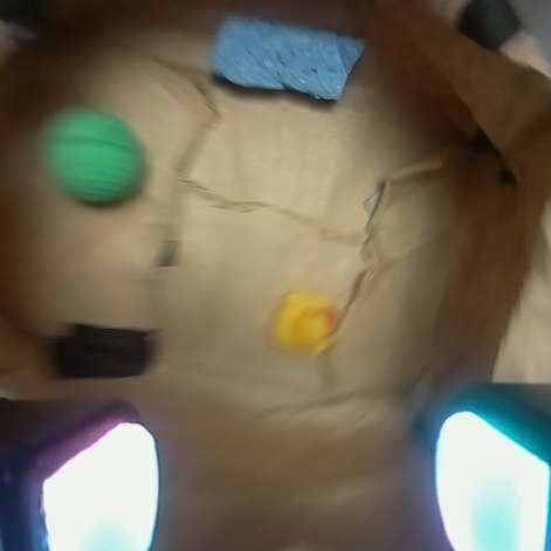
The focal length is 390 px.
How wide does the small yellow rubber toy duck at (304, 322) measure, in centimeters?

Something like 3.4 centimeters.

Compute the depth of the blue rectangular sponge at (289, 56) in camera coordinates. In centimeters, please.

The blue rectangular sponge at (289, 56) sits about 18.2 centimeters away.

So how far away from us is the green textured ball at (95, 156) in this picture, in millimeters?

I'd say 158 millimeters.

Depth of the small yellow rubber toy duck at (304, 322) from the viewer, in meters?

Looks like 0.219 meters.

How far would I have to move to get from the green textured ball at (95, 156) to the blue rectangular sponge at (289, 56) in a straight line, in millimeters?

Just about 102 millimeters.

